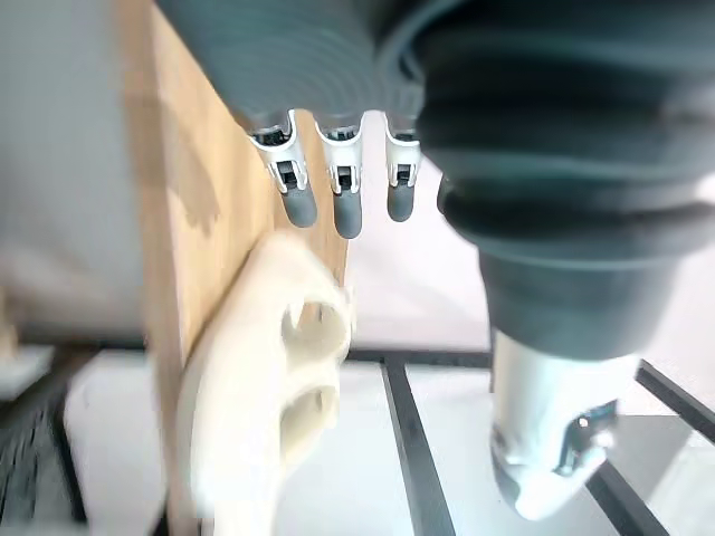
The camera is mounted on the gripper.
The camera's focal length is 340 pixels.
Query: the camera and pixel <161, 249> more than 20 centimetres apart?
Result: no
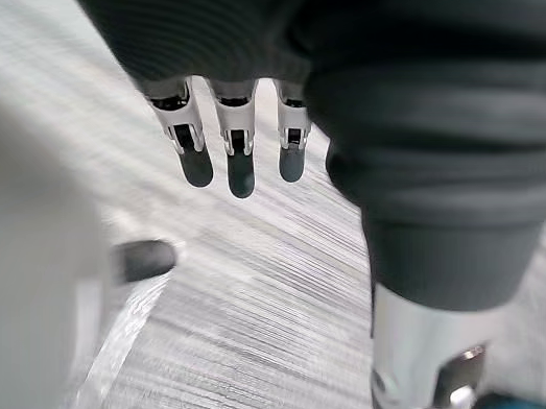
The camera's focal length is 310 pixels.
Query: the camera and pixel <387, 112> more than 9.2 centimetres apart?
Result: no
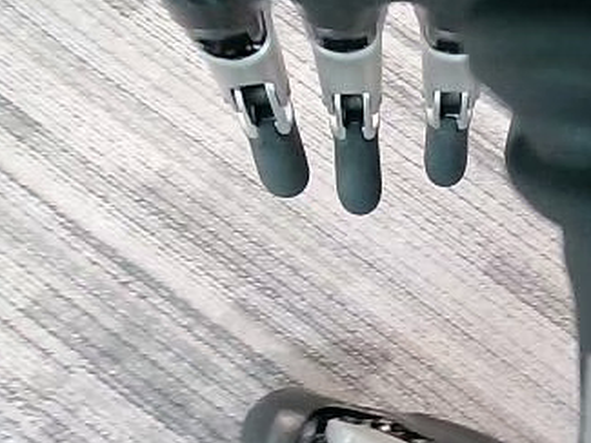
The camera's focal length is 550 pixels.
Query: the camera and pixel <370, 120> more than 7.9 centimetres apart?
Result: yes
